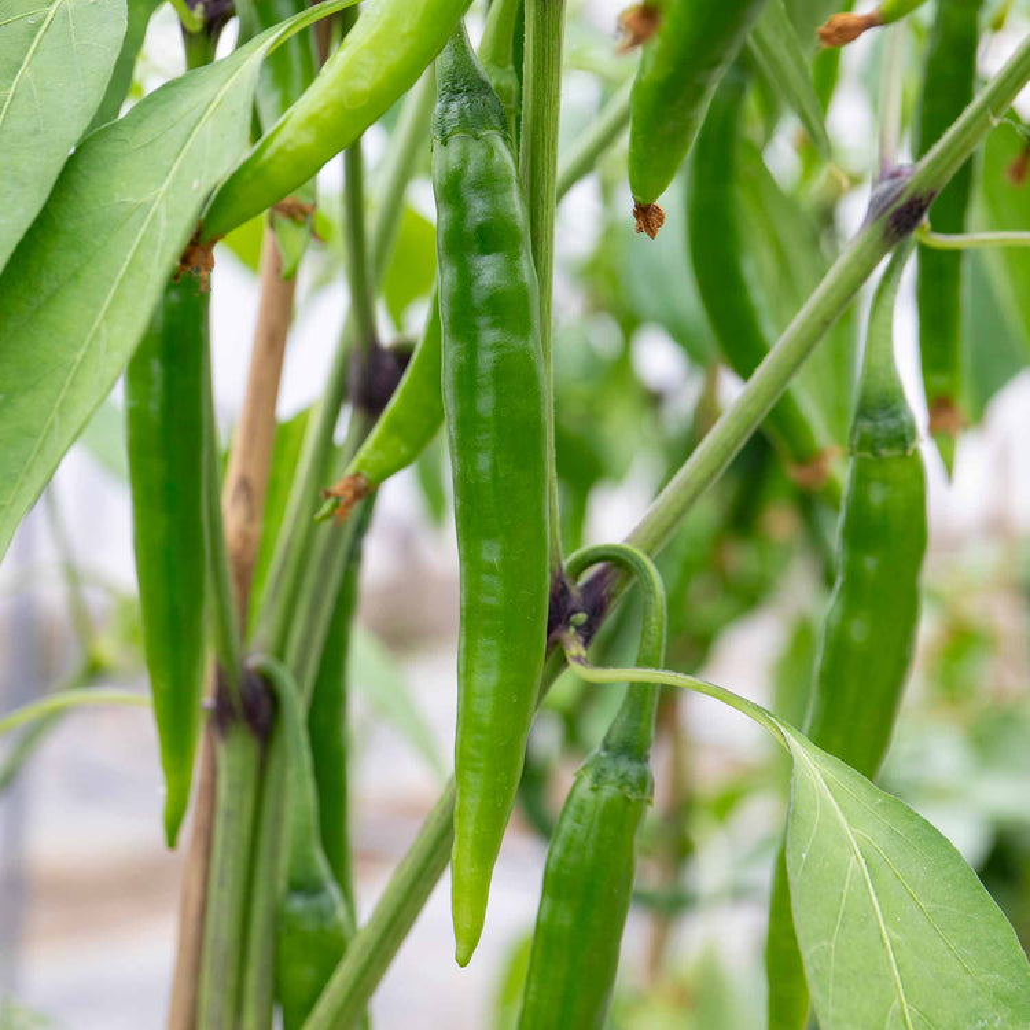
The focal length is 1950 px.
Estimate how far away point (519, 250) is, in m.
0.26
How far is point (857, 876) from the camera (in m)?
0.26
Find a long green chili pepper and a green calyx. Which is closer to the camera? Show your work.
Long green chili pepper: pixel (488, 460), depth ≈ 26.3 cm
Green calyx: pixel (882, 376), depth ≈ 31.2 cm
Compare the depths: 26.3 < 31.2
Answer: long green chili pepper
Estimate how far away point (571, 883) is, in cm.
28.6
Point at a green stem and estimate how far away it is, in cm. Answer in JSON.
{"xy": [220, 554], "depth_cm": 32.3}
